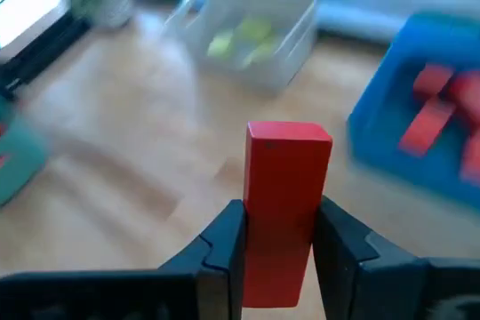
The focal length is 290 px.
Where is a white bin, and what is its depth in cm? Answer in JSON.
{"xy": [269, 74], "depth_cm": 38.8}
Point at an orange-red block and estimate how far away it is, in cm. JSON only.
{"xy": [433, 116], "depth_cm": 32.8}
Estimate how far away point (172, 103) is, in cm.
45.6
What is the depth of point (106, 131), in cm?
45.9
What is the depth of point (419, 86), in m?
0.35
